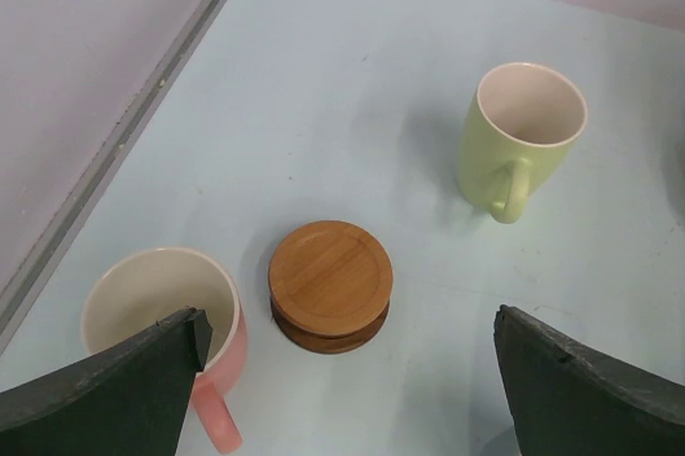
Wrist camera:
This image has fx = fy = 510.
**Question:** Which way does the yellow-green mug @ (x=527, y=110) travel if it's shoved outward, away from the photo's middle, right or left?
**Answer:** right

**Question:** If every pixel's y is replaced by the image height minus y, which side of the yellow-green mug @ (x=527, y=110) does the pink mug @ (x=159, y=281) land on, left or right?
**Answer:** left

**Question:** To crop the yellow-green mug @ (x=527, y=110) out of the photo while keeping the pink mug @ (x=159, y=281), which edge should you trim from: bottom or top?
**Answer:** top

